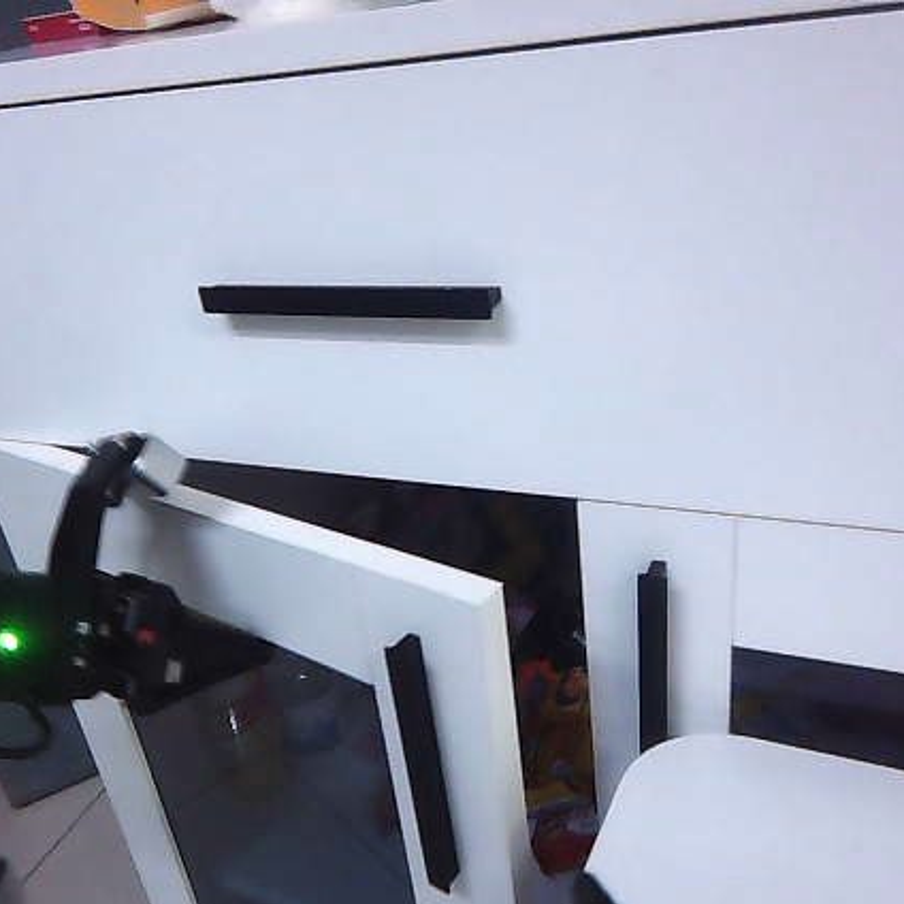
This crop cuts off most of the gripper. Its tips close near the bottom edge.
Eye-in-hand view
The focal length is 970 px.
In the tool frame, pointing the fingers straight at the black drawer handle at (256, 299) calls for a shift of 56 mm to the left and 70 mm down.
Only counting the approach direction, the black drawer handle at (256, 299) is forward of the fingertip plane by 367 mm.
